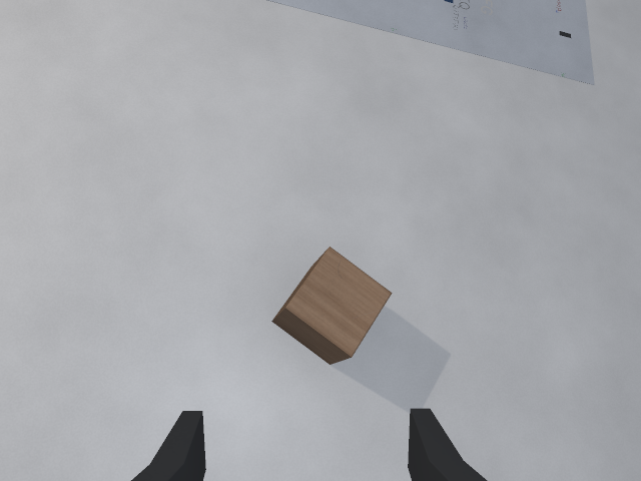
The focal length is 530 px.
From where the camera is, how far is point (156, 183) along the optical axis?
244 mm

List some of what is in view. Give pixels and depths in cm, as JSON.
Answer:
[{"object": "cube", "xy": [333, 308], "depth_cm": 21.3}]

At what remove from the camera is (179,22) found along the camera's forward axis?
0.900 feet

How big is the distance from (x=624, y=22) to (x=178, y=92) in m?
0.306

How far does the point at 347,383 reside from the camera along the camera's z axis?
0.781ft

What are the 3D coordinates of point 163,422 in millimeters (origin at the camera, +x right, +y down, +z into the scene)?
(-64, 74, 213)

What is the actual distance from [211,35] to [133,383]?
178mm

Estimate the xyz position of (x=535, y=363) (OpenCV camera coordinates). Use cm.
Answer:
(10.7, 6.1, 26.6)

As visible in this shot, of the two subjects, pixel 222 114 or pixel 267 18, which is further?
pixel 267 18

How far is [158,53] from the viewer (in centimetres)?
26.5

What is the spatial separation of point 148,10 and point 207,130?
7.4cm

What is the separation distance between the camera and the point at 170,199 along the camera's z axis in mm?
243

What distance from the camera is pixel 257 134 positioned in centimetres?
26.6

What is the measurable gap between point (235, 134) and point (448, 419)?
0.556 ft

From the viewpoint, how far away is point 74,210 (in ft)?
0.755

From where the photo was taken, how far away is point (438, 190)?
0.283 m
